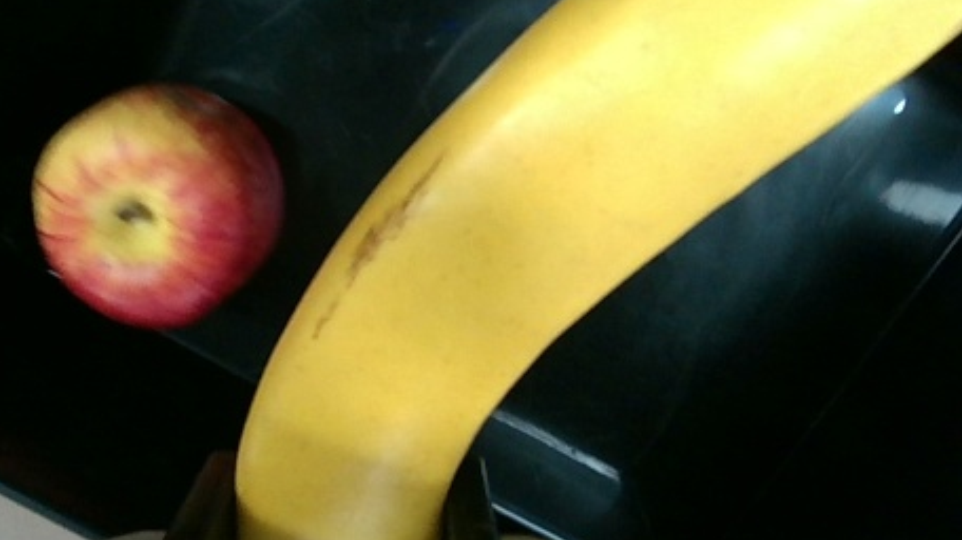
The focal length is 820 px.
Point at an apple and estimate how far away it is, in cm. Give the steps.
Location: (157, 188)
Edges: (69, 288), (244, 114)
Span in the image = √((244 - 69)² + (288 - 114)²) = 247 px
Actual span ≈ 7.4 cm
Depth = focal length · actual span / span in the image = 820 · 7.4 / 247 = 24.6 cm
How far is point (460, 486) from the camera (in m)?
0.146
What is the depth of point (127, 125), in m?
0.230
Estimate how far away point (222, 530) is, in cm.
13.7
